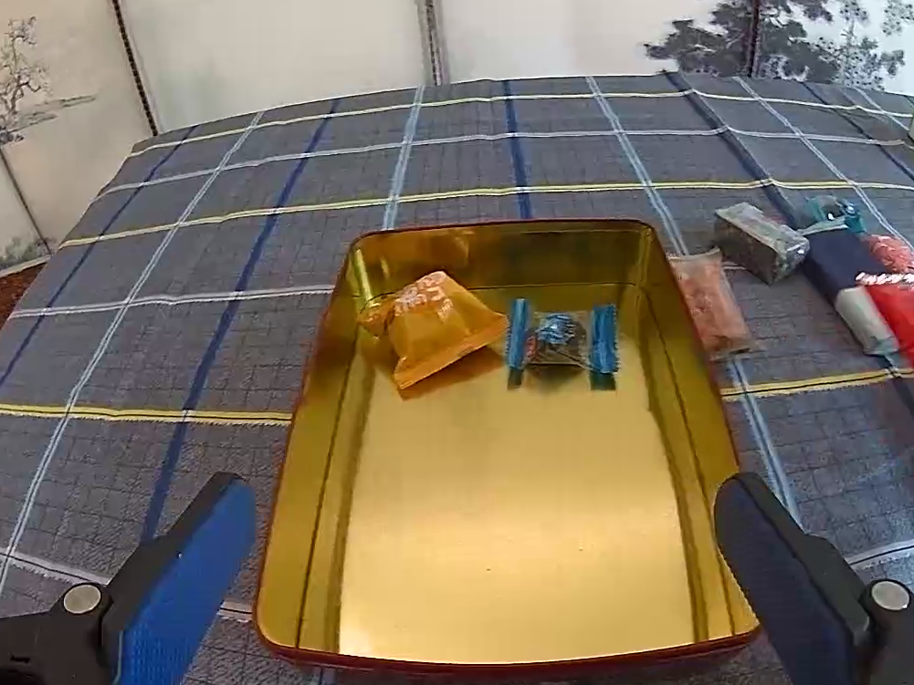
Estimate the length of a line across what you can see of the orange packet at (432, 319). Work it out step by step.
Actual size: about 4.7 cm
Edges: (411, 284), (456, 360)
Size in pixels = sqrt((456 - 411)^2 + (360 - 284)^2) = 88 px
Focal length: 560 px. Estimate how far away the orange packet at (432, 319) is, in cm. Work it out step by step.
Distance = focal length * actual size / size in pixels = 560 * 4.7 / 88 = 29.9 cm
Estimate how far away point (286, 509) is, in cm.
20.2
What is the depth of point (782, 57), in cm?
75.7
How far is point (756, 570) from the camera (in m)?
0.08
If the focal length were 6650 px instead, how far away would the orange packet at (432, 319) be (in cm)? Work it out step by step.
Distance = focal length * actual size / size in pixels = 6650 * 4.7 / 88 = 355.2 cm
